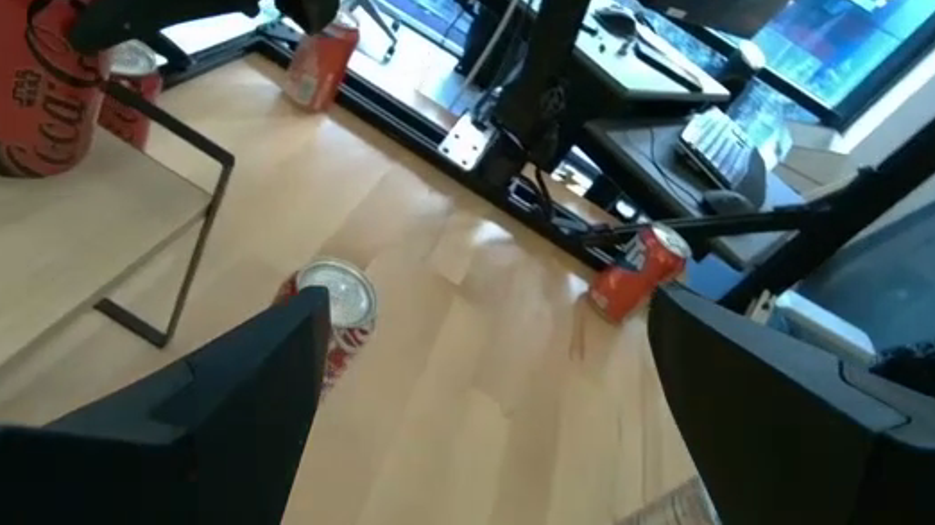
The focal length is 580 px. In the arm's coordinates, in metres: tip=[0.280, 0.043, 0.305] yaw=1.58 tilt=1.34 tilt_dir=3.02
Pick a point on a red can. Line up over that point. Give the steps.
Red can: at (15, 45)
Spot straight below the gripper: below the image
Gap right in the image ≈ -0.159 m
Gap up in the image ≈ 0.150 m
Image right, in the arm's axes = (cos(yaw), sin(yaw)) = (cos(1.58), sin(1.58)) = (-0.009, 1.000)
Image up, in the arm's axes = (-sin(yaw), cos(yaw)) = (-1.000, -0.009)
Move = gap right * image right + gap up * image up = -0.159 * (-0.009, 1.000) + 0.150 * (-1.000, -0.009) = (-0.149, -0.160) m
New position = tip + move = (0.280, 0.043) + (-0.149, -0.160) = (0.131, -0.117) m
Length of the move = sqrt((-0.149)^2 + (-0.160)^2) = 0.219 m
Already lined up (within 0.02 m)? 0.219 >= 0.02, so no
